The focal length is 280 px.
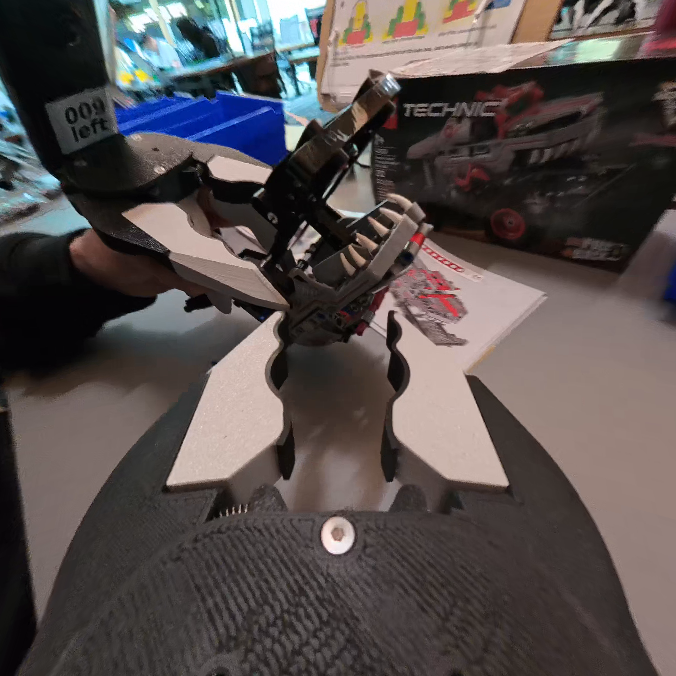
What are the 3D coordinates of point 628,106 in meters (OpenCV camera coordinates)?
(0.190, -0.151, 0.185)

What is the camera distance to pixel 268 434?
7.2 centimetres

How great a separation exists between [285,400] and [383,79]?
0.194 metres

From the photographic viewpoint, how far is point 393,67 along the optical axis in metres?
0.375

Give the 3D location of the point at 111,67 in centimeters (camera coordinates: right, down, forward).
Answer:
(-12.8, -15.3, 16.0)

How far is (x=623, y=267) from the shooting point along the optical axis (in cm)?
24.2

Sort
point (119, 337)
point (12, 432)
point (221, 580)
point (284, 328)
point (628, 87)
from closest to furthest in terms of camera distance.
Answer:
1. point (221, 580)
2. point (284, 328)
3. point (628, 87)
4. point (12, 432)
5. point (119, 337)

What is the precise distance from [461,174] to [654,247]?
0.615ft

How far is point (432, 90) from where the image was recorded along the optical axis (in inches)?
9.82

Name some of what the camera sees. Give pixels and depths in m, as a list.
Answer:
- booklet [457,303]: 0.255 m
- table [570,402]: 0.182 m

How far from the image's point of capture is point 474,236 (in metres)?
0.310

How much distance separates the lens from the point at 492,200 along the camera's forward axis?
27.4cm

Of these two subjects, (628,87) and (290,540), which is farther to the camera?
(628,87)

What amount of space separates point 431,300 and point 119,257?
0.252 metres

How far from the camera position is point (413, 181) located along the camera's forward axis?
1.032 feet

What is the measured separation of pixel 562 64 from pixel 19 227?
0.928m

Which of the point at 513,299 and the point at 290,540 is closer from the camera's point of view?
the point at 290,540

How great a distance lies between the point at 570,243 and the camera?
0.256 metres
